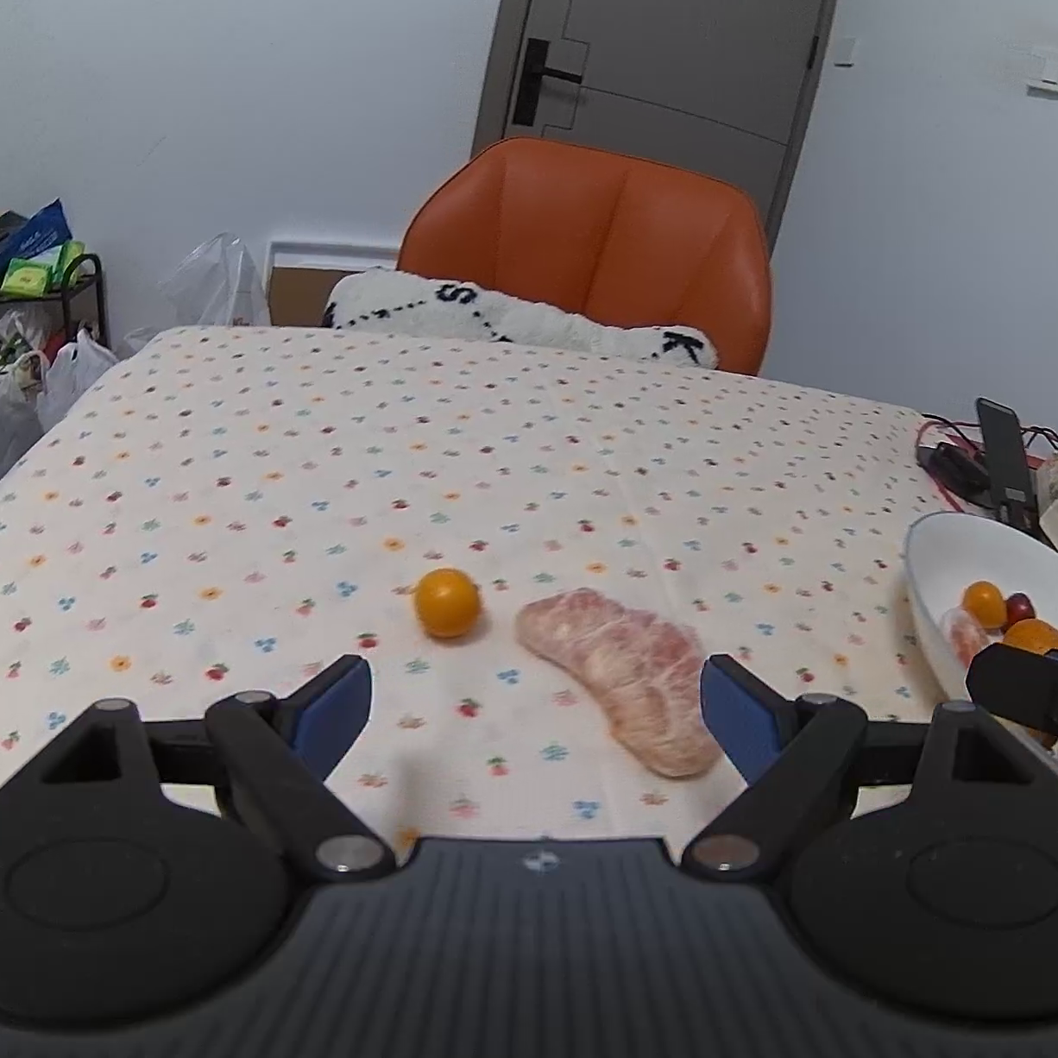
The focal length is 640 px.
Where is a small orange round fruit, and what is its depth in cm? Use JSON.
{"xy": [447, 600], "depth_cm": 22.5}
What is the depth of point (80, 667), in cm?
17.9
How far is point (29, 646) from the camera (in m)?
0.18
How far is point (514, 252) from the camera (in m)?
0.79
